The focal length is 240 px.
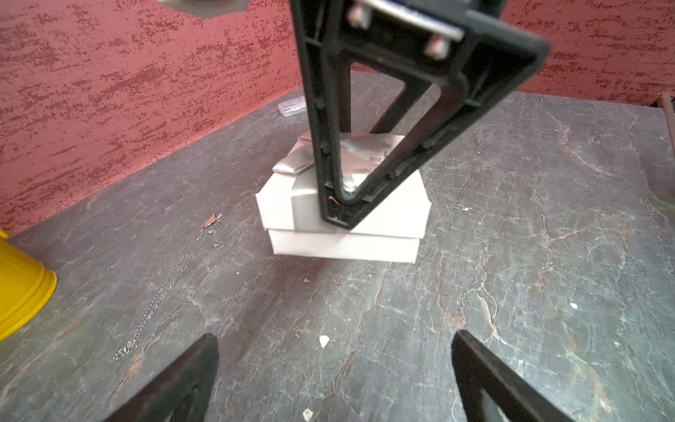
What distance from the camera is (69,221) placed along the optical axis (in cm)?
36.6

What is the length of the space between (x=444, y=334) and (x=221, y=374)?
0.621ft

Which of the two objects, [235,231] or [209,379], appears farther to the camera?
[235,231]

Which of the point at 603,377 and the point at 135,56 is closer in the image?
the point at 603,377

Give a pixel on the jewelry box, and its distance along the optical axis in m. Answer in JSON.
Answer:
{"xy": [394, 215], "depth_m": 0.099}

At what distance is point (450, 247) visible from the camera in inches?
10.13

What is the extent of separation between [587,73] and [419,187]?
2.052 feet

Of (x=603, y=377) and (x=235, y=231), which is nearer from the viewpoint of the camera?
(x=603, y=377)

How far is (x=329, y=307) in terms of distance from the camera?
227mm

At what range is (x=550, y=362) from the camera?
17.9 centimetres

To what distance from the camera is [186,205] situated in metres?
0.359

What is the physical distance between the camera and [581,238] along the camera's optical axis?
247 millimetres

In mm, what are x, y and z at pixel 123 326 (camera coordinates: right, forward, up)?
(-211, 237, -109)

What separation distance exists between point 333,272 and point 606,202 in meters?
0.324

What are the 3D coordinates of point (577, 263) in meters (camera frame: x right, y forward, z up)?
(0.234, 0.228, -0.049)

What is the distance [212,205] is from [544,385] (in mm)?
398

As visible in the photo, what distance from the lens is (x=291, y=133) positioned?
1.592 feet

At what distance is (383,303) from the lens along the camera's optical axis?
0.223 metres

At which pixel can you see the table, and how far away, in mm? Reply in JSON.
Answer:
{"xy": [511, 255], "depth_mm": 242}
